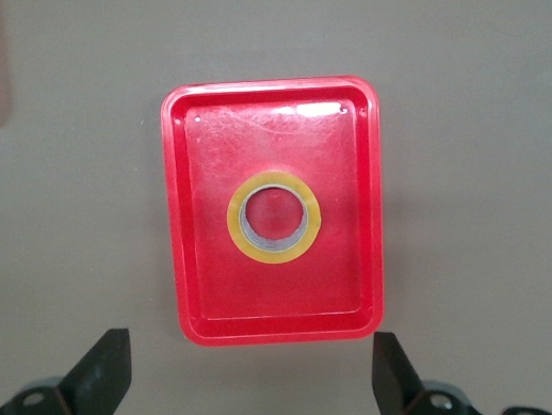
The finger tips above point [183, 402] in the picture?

yes

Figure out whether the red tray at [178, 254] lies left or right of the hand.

left

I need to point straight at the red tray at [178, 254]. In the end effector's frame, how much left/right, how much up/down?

117 millimetres left; 60 millimetres down

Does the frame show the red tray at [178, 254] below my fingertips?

no

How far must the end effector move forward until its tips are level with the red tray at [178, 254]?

352 millimetres

